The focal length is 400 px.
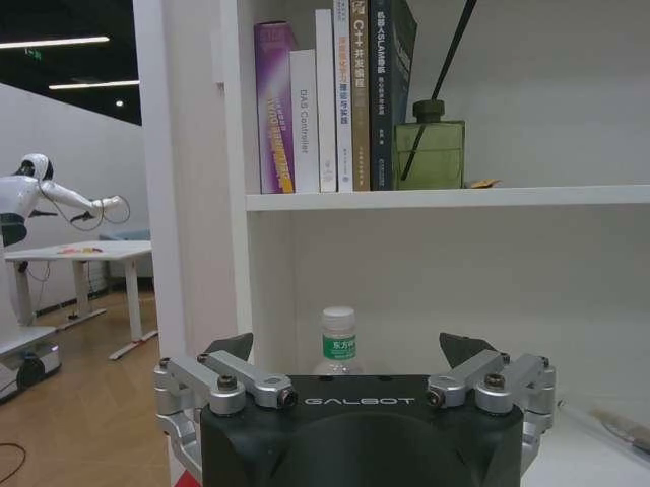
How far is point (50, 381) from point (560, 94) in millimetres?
2893

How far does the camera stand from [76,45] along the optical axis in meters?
5.334

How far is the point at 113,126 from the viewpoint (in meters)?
4.511

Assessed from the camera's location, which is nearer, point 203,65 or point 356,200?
point 356,200

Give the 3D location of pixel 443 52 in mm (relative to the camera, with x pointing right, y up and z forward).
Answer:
(181, 304, 612)

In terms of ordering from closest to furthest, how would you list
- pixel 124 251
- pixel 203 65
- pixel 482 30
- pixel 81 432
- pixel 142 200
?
pixel 482 30 < pixel 203 65 < pixel 81 432 < pixel 124 251 < pixel 142 200

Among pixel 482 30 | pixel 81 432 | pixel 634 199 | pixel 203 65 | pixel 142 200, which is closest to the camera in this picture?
pixel 634 199

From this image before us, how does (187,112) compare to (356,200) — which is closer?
(356,200)

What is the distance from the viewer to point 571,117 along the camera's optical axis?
60.4 centimetres

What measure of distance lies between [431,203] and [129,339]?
320.6 centimetres

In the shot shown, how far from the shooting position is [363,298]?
0.678 metres

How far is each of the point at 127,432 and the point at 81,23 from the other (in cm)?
533.1

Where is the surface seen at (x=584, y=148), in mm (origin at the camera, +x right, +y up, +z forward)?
(396, 155, 608)

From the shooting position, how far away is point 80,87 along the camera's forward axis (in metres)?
5.194

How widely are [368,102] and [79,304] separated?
3822mm

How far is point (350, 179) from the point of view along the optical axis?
0.472m

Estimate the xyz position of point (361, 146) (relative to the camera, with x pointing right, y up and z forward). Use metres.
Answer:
(0.041, 0.120, 0.466)

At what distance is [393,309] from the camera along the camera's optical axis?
0.674m

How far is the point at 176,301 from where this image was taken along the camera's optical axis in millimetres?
721

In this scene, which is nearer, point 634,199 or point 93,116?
point 634,199

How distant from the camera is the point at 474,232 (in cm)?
64.2

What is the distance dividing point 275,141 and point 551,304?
50.5 cm

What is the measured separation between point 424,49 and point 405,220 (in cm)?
26.7
